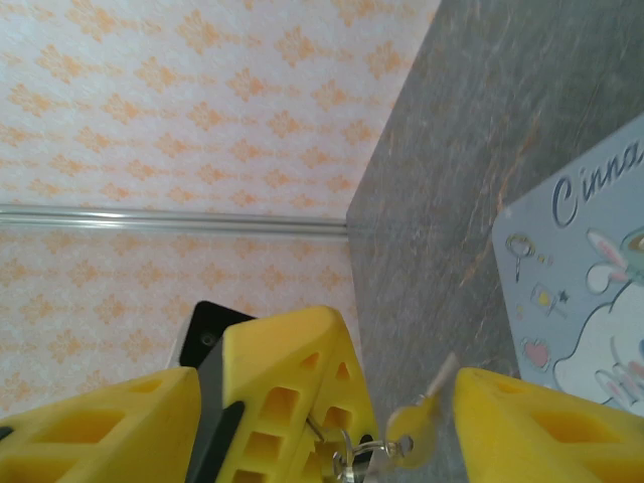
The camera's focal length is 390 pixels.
> I'm wondering how far the point at (x=574, y=181) is from the point at (x=98, y=303). (Unit: millimeters) No need to be exact.
794 millimetres
> Work out which of the point at (x=574, y=181) and the point at (x=98, y=303) is closer to the camera.
the point at (x=574, y=181)
> Say the depth of the point at (x=583, y=92). (Unit: millimeters) No need to be exact.
260 millimetres
